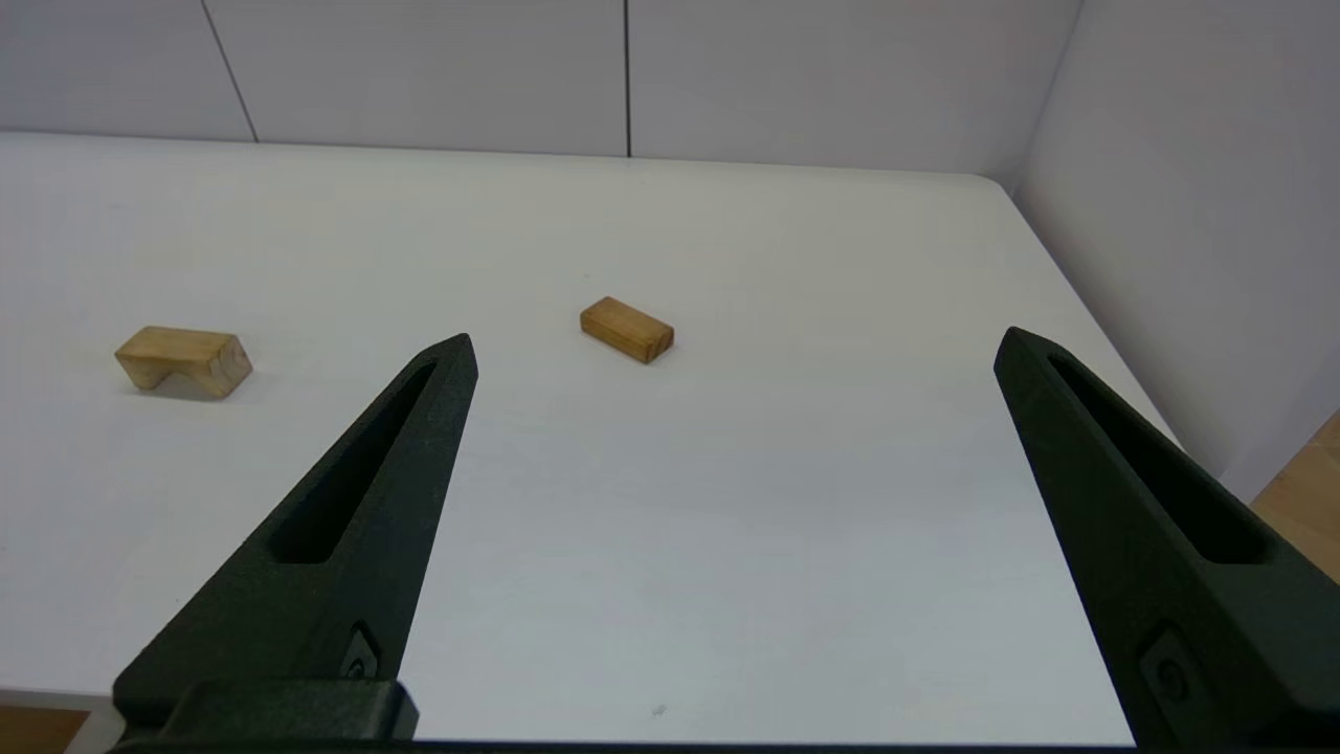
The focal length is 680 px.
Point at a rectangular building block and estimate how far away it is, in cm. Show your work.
Position in the image: (202, 354)
Opposite edges: (115, 355), (252, 368)
Size in pixels = sqrt((252 - 115)^2 + (368 - 355)^2) = 138 px
True size ≈ 7.7 cm
Depth = focal length * true size / size in pixels = 680 * 7.7 / 138 = 37.9 cm
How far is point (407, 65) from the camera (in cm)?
61.4
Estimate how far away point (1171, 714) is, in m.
0.076
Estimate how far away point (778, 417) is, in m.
0.405
